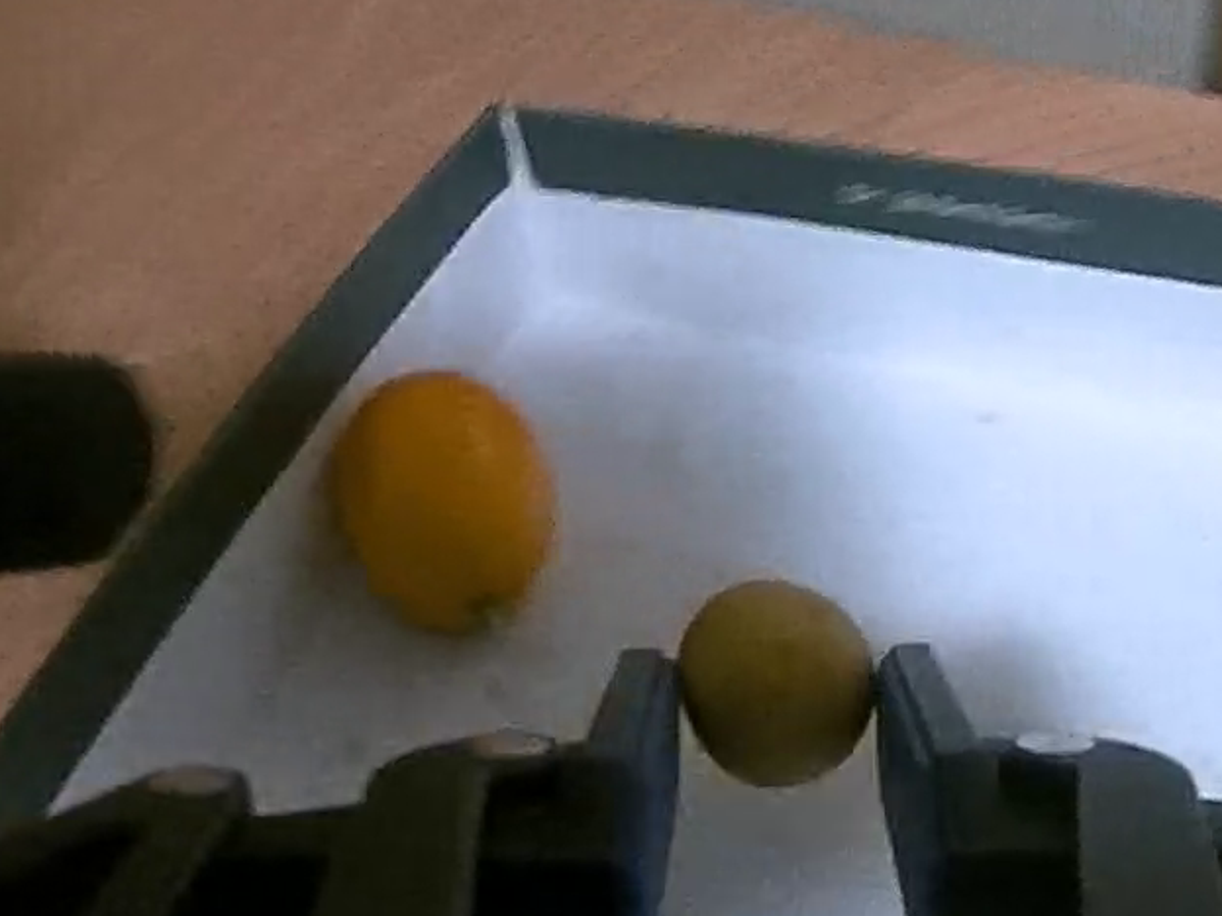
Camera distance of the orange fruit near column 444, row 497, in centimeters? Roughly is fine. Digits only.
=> 20
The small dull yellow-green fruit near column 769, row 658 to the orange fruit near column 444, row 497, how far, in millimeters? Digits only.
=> 81
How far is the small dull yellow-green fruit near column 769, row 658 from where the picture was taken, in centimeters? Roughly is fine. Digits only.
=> 13
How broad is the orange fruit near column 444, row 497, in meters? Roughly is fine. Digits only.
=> 0.03
